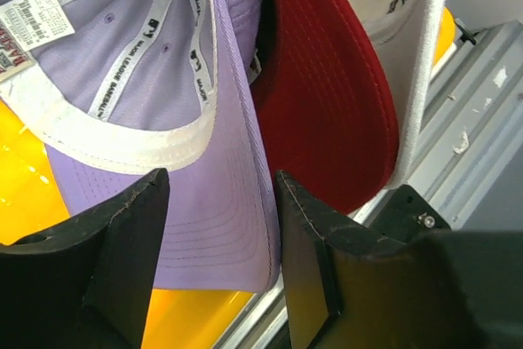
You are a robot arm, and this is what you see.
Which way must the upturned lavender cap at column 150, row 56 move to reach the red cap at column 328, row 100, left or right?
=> Right.
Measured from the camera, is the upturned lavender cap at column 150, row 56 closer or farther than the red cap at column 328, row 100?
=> Farther.
